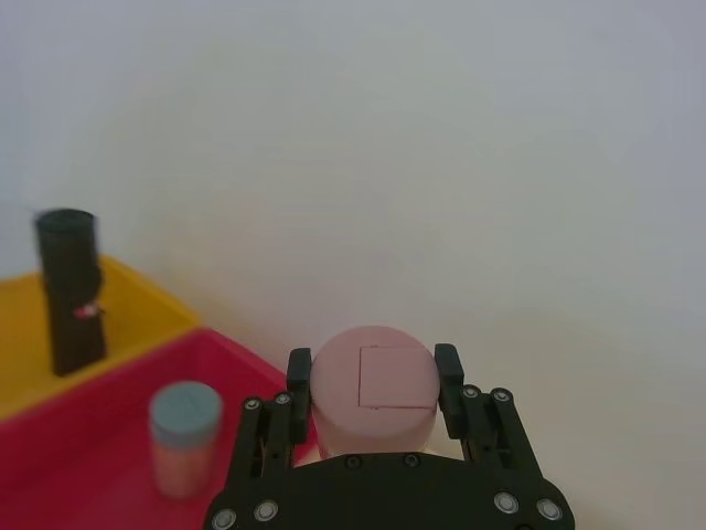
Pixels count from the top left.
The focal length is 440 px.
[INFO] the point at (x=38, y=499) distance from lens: 31.9 centimetres.
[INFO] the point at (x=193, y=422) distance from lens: 31.2 centimetres.
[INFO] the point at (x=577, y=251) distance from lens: 30.0 centimetres.
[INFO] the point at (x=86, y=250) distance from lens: 36.4 centimetres.
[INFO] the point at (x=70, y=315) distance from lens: 39.1 centimetres.
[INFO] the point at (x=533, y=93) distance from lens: 29.0 centimetres.
